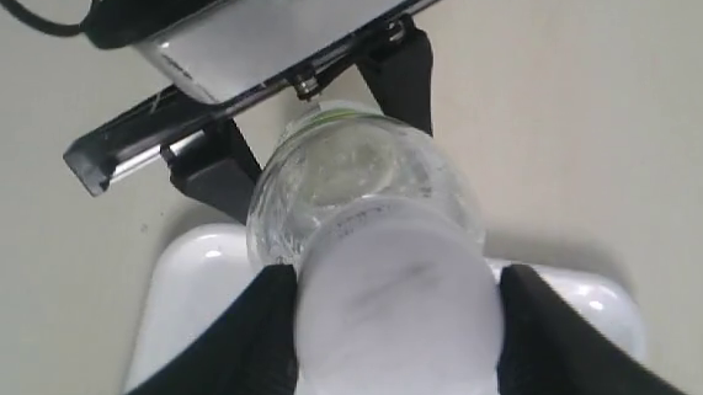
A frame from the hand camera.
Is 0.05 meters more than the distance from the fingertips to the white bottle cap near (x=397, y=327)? yes
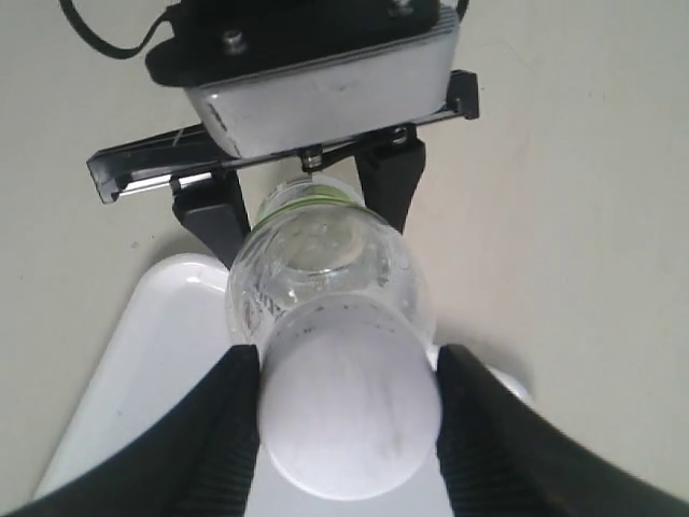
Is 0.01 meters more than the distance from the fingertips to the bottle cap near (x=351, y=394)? no
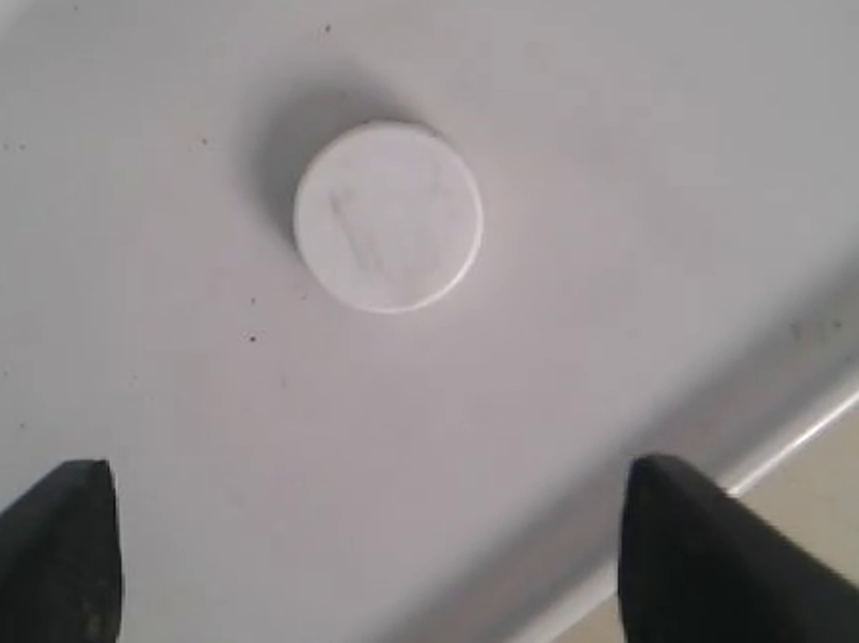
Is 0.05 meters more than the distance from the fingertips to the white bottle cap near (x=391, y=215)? no
